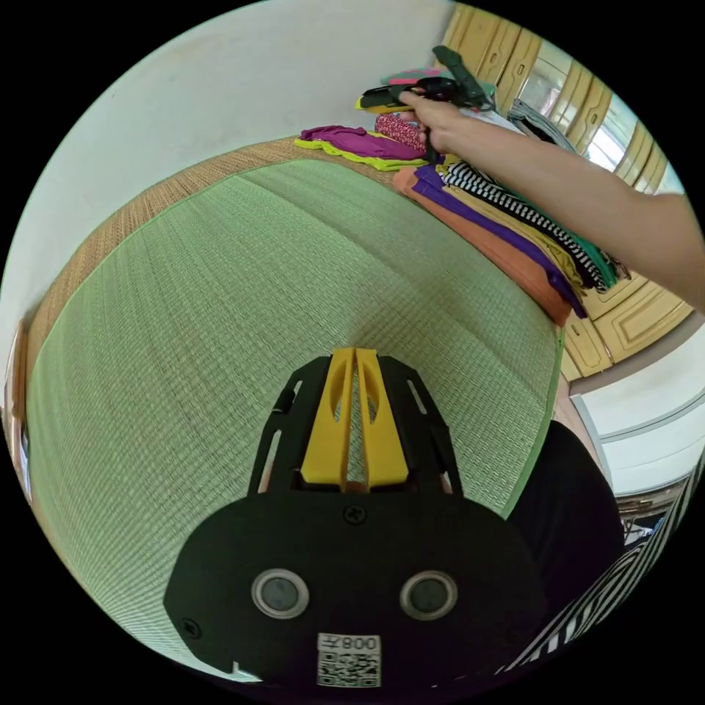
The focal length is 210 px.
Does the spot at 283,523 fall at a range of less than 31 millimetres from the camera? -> no
